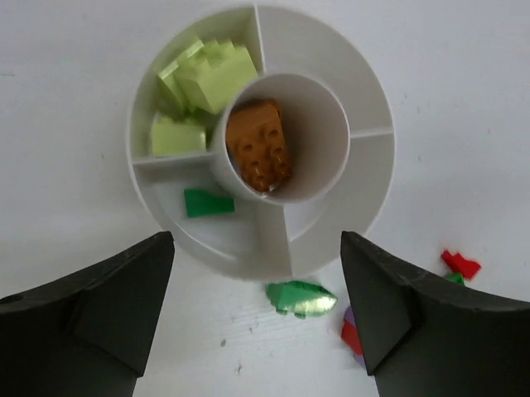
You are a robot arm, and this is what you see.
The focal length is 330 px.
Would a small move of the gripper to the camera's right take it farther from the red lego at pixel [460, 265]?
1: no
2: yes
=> 1
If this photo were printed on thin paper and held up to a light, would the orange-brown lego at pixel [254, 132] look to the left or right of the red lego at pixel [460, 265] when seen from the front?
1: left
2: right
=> 1
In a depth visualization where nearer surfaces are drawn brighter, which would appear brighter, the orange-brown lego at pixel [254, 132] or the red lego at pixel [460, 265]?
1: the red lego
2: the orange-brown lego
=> 2
